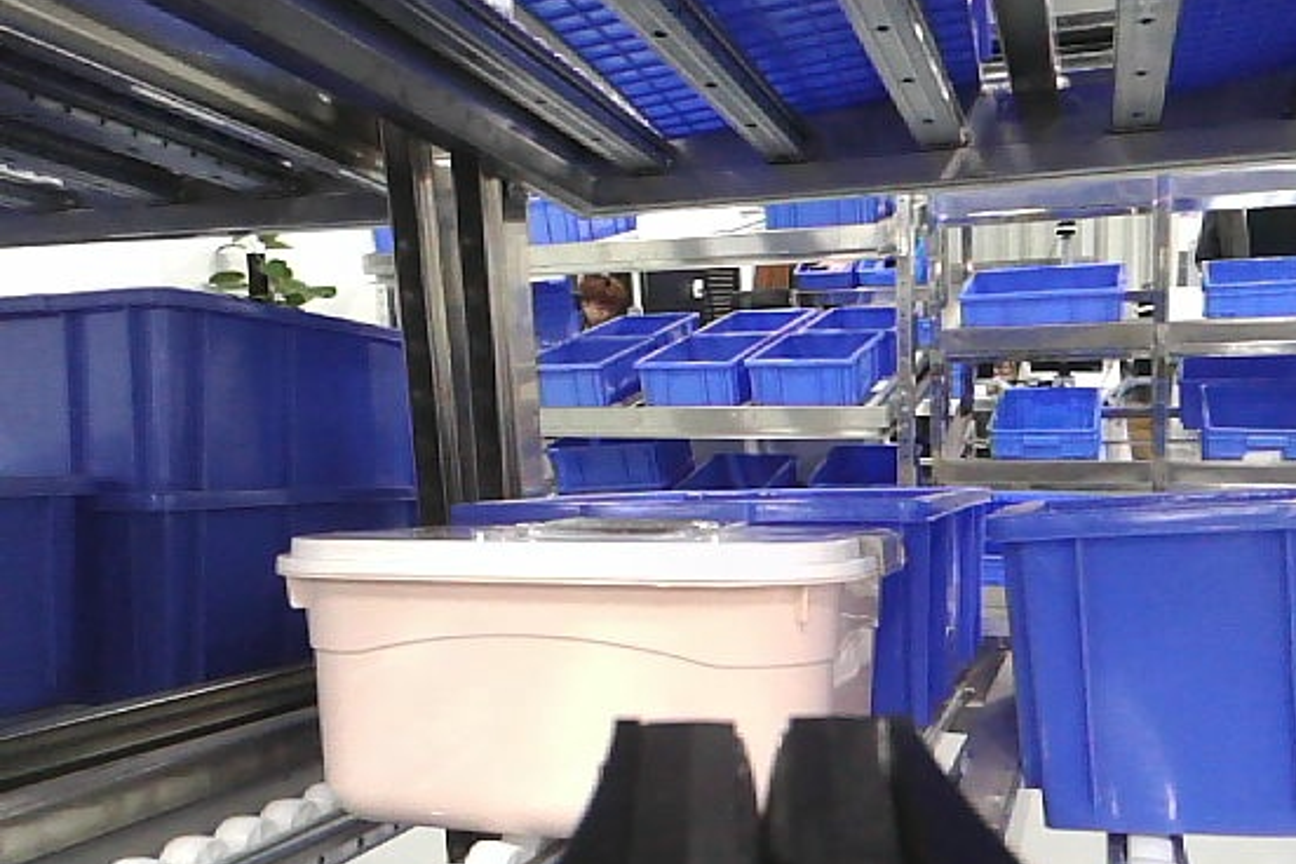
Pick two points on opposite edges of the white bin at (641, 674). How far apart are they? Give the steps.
Real size ≈ 29.6 cm
Opposite edges: (319, 691), (870, 662)
Size in pixels = √((870 - 319)² + (691 - 662)²) = 552 px
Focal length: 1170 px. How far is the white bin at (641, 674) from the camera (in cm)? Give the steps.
Depth = focal length × real size / size in pixels = 1170 × 29.6 / 552 = 62.7 cm
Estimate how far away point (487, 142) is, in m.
0.909
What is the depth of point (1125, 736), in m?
0.602
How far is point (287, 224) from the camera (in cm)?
116.3
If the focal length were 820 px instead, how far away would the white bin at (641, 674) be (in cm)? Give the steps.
Depth = focal length × real size / size in pixels = 820 × 29.6 / 552 = 44.0 cm
